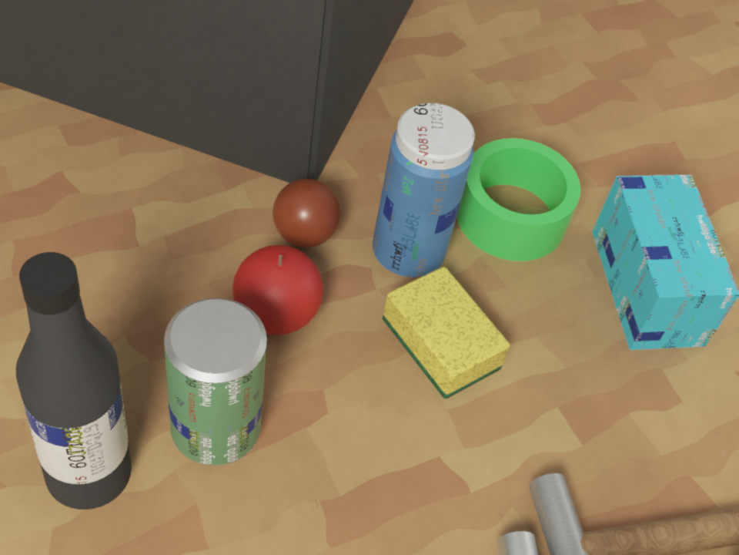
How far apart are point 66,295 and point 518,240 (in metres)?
0.435

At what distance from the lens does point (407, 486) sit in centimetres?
78.0

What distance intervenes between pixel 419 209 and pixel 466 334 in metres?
0.102

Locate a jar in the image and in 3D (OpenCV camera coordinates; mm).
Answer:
(423, 189), at (40, -66, 802)

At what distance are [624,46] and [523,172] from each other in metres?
0.246

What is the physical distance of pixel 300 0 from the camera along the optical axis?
78.6cm

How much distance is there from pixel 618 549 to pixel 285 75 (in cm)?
43.5

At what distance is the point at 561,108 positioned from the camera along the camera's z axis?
1.042m

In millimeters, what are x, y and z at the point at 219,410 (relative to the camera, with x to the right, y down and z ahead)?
(-99, 88, 706)

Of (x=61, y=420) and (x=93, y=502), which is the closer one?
(x=61, y=420)

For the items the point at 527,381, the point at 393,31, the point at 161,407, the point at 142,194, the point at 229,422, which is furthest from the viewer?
the point at 393,31

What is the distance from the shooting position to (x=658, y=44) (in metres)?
1.118

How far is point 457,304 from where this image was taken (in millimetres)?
840

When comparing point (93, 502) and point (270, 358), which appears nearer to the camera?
point (93, 502)

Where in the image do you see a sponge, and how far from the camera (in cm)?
[445,331], 82.2 cm

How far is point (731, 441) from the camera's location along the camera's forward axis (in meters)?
0.835

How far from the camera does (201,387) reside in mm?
683

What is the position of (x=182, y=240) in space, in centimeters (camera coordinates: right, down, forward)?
(-15.6, -3.1, 89.1)

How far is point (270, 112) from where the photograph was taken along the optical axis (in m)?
0.885
